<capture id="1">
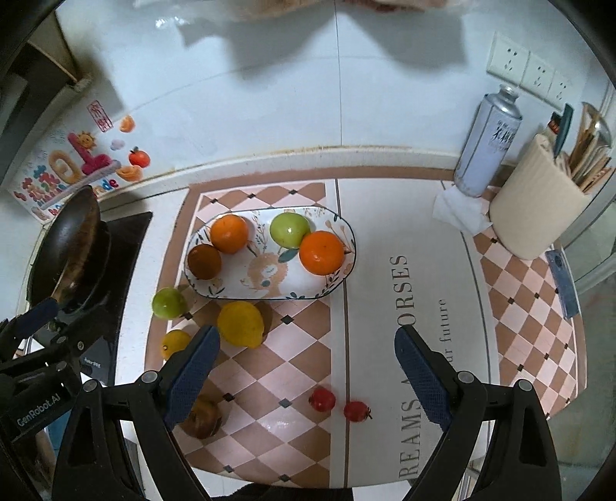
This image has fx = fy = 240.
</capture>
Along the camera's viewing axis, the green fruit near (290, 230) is 328 millimetres out.
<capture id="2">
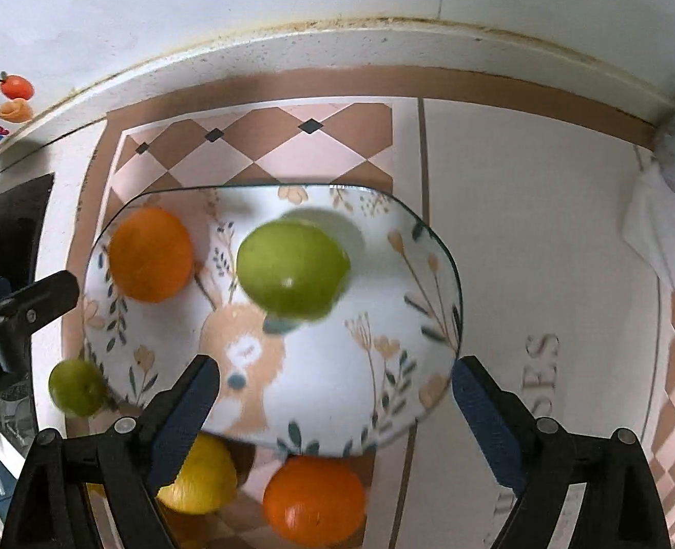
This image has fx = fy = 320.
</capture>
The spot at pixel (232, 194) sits 189 millimetres from the camera.
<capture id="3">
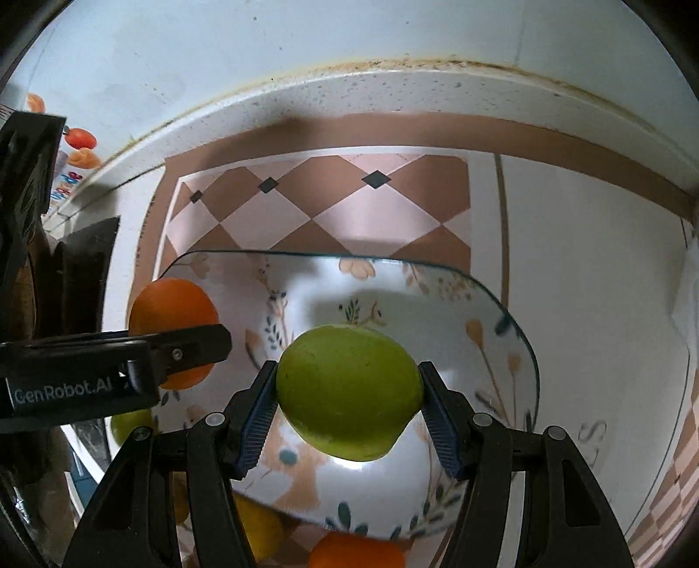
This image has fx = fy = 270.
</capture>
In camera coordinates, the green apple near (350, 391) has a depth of 82 millimetres.
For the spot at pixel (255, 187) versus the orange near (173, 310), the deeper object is the spot at pixel (255, 187).
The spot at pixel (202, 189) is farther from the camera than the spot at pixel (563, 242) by 79 millimetres.
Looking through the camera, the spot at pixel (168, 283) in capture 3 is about 124 millimetres away.
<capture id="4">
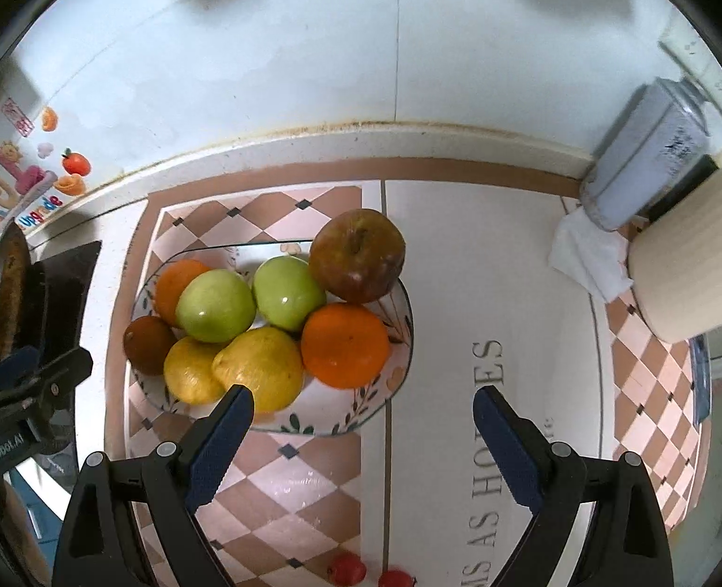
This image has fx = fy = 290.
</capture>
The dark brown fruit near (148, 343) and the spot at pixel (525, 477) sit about 258 millimetres from each other.
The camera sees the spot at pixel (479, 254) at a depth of 258 millimetres.
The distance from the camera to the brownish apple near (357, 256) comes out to 175 millimetres.
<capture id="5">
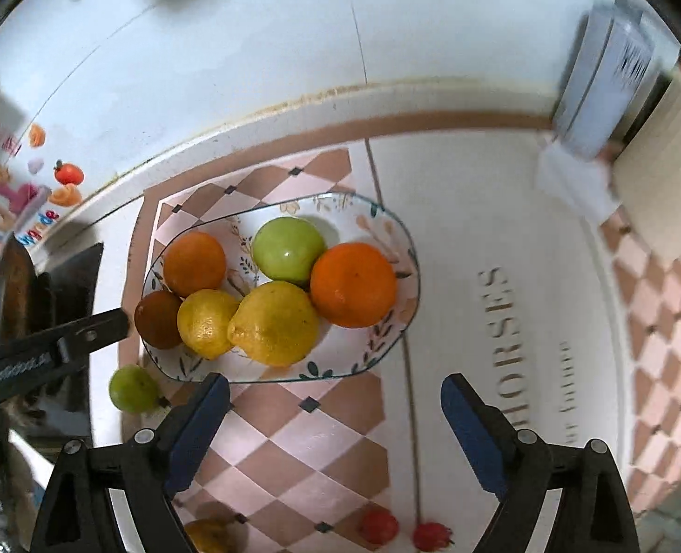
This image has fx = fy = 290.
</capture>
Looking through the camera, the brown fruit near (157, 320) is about 207 millimetres away.
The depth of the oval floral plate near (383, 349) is 196 millimetres.
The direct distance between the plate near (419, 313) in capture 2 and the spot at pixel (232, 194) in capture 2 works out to 134 millimetres.
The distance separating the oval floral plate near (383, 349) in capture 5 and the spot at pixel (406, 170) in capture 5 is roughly 180 millimetres.
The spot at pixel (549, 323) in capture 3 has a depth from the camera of 124 millimetres.
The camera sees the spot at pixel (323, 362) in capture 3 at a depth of 88 millimetres.
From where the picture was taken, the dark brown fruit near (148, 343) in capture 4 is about 190 millimetres away.
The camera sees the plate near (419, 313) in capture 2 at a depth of 176 millimetres.
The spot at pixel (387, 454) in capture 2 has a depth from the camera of 180 millimetres.
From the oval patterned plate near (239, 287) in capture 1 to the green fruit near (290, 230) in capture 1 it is 113 millimetres.
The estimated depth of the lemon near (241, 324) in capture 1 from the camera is 276 millimetres.
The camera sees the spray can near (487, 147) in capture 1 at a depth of 282 millimetres.
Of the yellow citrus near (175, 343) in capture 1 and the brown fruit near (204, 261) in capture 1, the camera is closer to the yellow citrus.
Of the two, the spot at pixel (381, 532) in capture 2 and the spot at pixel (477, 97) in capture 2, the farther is the spot at pixel (477, 97) in capture 2.
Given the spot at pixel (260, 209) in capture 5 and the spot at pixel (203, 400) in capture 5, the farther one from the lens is the spot at pixel (260, 209) in capture 5.
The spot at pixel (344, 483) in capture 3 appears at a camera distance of 133 millimetres.
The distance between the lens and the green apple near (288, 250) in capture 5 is 206 millimetres.
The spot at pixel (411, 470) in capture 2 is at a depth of 176 millimetres.
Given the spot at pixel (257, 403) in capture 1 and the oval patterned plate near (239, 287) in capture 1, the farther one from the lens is the oval patterned plate near (239, 287) in capture 1.
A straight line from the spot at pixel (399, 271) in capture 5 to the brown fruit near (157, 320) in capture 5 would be 205 millimetres long.
